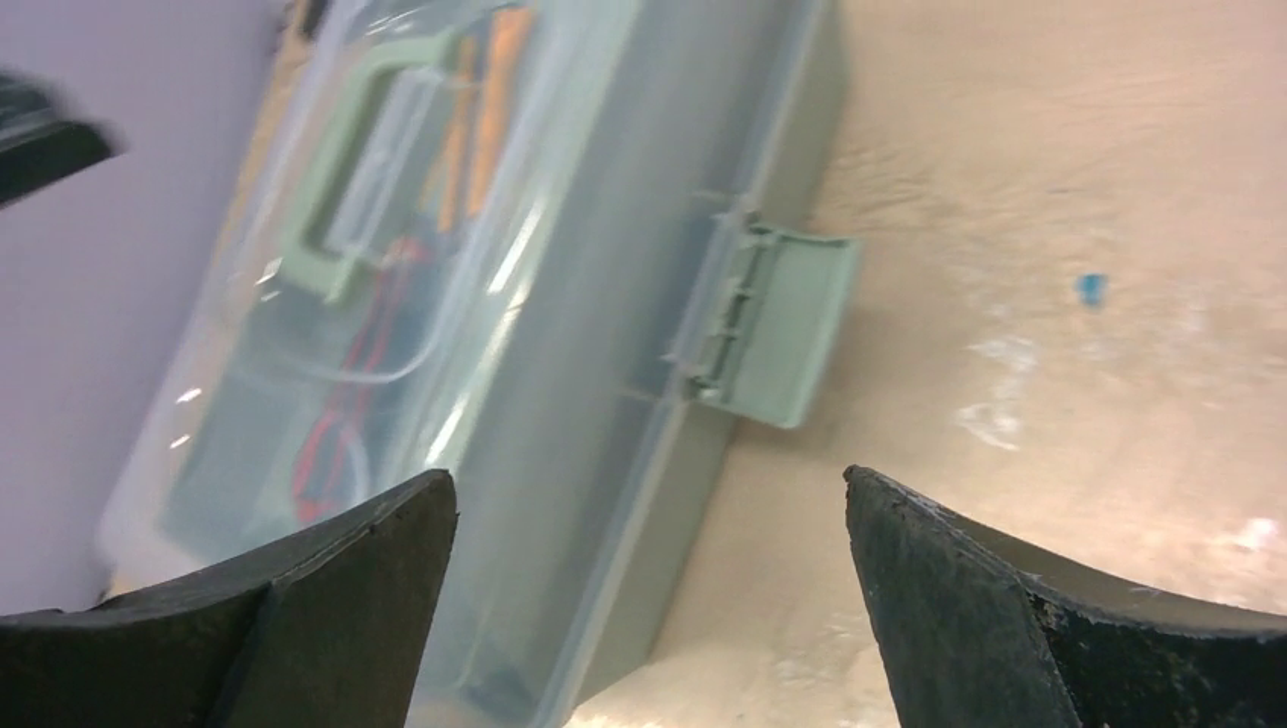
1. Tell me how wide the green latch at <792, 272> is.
5.4 centimetres.
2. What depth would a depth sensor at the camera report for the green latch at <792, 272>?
30.2 centimetres.
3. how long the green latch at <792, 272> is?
8.8 centimetres.
